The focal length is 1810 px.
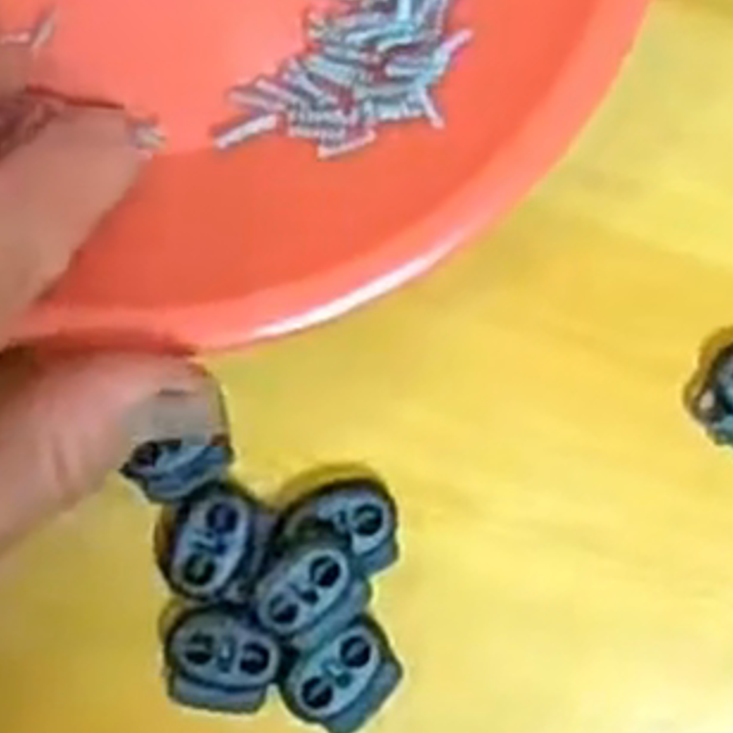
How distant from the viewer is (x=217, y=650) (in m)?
0.345

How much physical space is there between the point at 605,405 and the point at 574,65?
7.0 centimetres

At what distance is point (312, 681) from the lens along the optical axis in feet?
1.135

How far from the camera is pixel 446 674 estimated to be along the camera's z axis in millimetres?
354

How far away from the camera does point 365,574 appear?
34.6cm

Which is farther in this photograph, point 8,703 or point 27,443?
point 8,703

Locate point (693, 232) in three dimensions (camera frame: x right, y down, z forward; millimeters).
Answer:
(65, -26, 354)

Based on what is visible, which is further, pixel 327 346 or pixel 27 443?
pixel 327 346

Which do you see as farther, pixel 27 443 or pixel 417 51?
pixel 417 51

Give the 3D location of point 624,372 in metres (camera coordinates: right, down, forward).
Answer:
(0.051, 0.001, 0.354)

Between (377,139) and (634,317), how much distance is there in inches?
2.48

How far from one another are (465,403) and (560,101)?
64 millimetres

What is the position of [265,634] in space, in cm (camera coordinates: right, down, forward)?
(-1.8, 4.9, 34.4)

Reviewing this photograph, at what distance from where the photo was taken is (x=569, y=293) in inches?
13.87

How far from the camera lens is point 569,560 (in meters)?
0.355

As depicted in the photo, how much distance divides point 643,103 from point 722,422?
65 millimetres

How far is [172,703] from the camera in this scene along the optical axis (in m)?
0.350

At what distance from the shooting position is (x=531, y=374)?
1.158ft

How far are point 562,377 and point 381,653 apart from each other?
63mm

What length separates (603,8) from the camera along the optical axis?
323 mm

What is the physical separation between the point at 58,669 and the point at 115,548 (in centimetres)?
2.5
